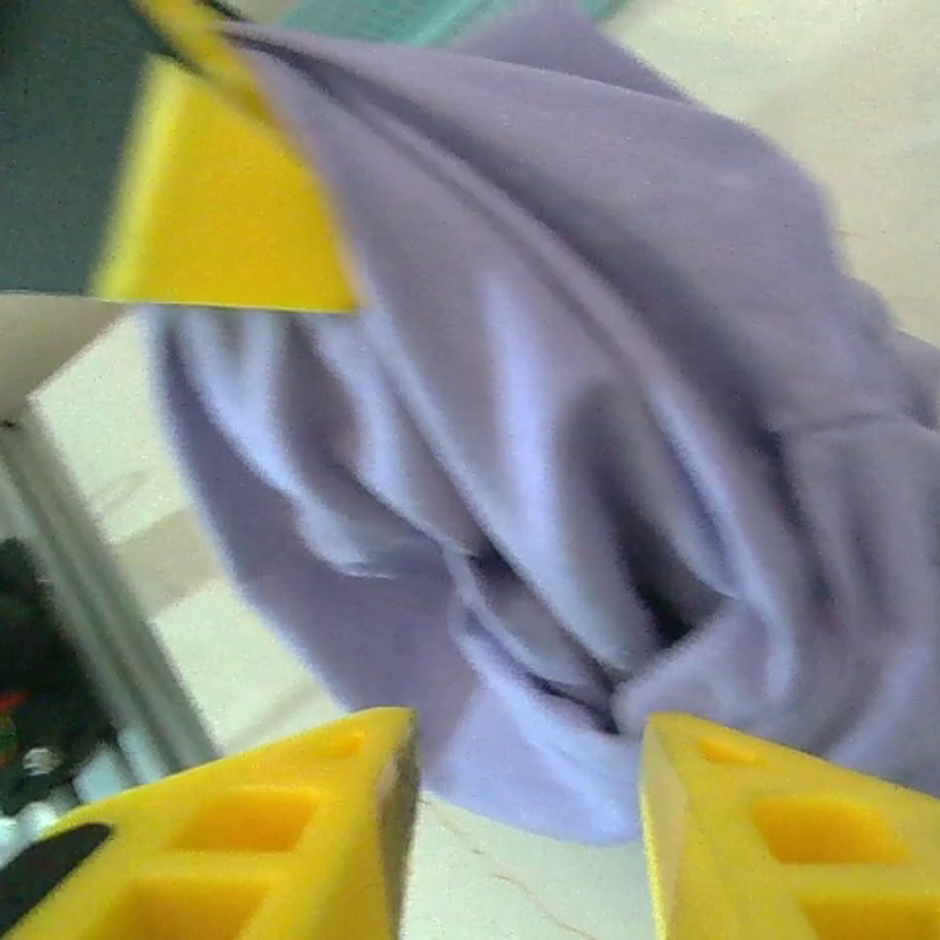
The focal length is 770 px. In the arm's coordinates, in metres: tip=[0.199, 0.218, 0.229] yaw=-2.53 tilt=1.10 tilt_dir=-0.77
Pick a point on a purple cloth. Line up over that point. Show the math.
Purple cloth: at (613, 469)
Where the gripper would land: (742, 903)
Offset right in the image ≈ 0.008 m, after correcting for the viewing angle (in raw pixels, the point is left of the landing spot)
Offset up in the image ≈ 0.050 m
Image right, in the arm's axes = (cos(yaw), sin(yaw)) = (cos(-2.53), sin(-2.53)) = (-0.819, -0.574)
Image up, in the arm's axes = (-sin(yaw), cos(yaw)) = (0.574, -0.819)
Move = offset right × image right + offset up × image up = 0.008 × (-0.819, -0.574) + 0.050 × (0.574, -0.819) = (0.022, -0.046) m
Goal = tip + move = (0.199, 0.218) + (0.022, -0.046) = (0.221, 0.172) m
Length of the move = √(0.022² + (-0.046)²) = 0.051 m
Lined up before moving (within 0.02 m)? 0.051 ≥ 0.02, so no
